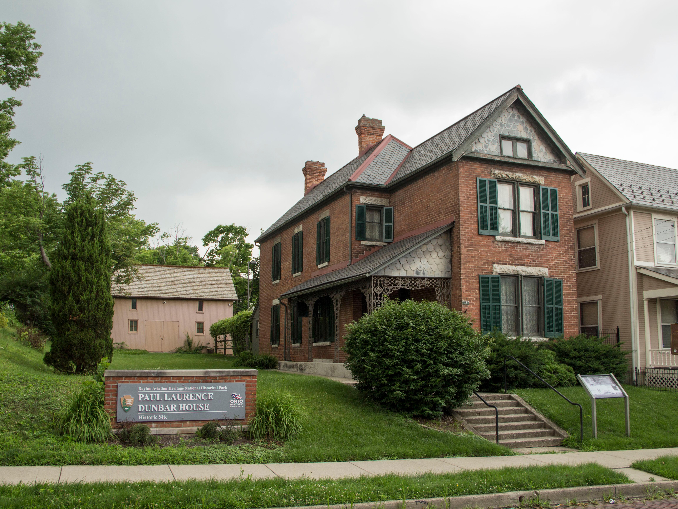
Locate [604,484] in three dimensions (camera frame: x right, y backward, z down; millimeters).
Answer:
(3666, -8026, 3173)

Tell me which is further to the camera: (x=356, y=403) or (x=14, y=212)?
(x=14, y=212)

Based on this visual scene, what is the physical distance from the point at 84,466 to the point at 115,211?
2611cm

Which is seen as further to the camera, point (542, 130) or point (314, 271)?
point (314, 271)

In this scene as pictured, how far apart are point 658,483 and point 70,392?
32.7 feet

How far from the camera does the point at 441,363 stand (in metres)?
12.0

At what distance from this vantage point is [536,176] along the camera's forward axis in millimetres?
18394

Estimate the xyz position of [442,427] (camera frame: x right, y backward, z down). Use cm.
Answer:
(207, -1166, 346)

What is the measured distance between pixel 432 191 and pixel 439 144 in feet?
7.30

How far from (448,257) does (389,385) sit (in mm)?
6123

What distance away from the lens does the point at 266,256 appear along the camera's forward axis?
102ft

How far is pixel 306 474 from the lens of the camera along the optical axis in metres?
8.03

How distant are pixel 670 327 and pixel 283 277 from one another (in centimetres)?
1610

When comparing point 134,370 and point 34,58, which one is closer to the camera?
point 134,370

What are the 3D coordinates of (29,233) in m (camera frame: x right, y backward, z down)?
(-15.41, -29.30, -1.03)

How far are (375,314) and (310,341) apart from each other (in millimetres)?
7586

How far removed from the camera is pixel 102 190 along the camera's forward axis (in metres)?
31.6

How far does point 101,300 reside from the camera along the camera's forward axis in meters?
15.6

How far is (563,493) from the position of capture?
298 inches

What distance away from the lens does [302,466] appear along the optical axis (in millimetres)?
8562

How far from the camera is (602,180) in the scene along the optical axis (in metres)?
20.9

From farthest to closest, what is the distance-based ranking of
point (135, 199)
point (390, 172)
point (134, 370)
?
point (135, 199) → point (390, 172) → point (134, 370)

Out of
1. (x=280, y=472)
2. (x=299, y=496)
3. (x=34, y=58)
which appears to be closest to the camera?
(x=299, y=496)
